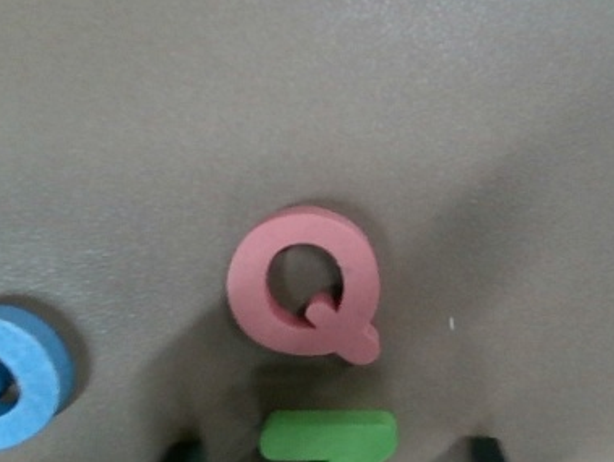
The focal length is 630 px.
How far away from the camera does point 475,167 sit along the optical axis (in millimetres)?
136

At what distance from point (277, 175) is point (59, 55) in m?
0.052

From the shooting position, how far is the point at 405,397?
0.482 ft

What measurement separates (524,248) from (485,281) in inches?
0.45

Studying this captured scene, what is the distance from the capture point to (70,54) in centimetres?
13.8

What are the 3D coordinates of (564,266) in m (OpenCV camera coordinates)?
(0.059, 0.008, 0.138)

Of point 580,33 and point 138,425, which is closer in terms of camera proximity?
point 580,33

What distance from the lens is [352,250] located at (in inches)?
5.27

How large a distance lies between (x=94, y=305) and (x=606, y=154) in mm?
120

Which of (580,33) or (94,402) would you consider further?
(94,402)

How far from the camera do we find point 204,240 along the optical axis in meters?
0.143

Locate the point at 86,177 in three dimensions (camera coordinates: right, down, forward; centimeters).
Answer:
(-4.8, -1.2, 14.3)

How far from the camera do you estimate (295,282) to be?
143mm

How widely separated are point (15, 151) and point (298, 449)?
9.1 centimetres

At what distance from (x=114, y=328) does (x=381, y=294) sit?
0.202 ft

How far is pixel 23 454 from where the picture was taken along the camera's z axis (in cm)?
15.7

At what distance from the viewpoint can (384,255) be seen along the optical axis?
0.141 m

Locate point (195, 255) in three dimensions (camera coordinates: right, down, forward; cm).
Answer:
(-2.5, 0.5, 14.4)

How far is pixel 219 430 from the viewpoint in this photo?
5.98 inches

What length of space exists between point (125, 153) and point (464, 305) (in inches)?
3.25
